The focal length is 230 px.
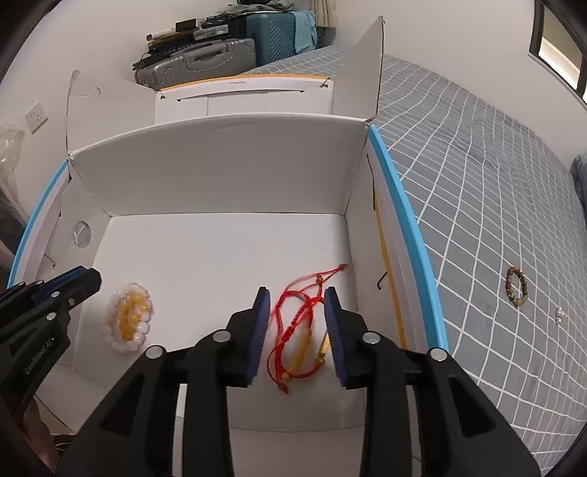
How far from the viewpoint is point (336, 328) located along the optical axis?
0.087m

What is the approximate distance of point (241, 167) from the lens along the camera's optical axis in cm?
19.8

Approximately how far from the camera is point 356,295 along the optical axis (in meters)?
0.200

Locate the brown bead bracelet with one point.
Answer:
[516,290]

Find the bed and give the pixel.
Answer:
[495, 184]

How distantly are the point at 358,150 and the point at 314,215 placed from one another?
0.094 metres

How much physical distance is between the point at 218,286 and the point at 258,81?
1.137 ft

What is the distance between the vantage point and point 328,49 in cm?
78.2

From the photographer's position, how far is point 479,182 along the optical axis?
34.3 cm

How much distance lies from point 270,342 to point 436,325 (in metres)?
0.138

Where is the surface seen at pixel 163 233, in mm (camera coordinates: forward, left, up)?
(233, 161, 6)

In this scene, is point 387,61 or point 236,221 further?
point 387,61

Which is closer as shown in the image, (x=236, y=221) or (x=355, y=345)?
(x=355, y=345)

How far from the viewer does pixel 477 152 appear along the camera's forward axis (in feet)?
1.381

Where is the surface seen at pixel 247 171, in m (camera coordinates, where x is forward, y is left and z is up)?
(0.202, 0.050, 0.064)

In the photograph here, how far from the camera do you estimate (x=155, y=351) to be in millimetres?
61

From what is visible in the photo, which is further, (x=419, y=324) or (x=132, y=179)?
(x=132, y=179)

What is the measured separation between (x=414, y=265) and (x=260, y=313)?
0.075 meters

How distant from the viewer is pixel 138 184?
0.203 metres
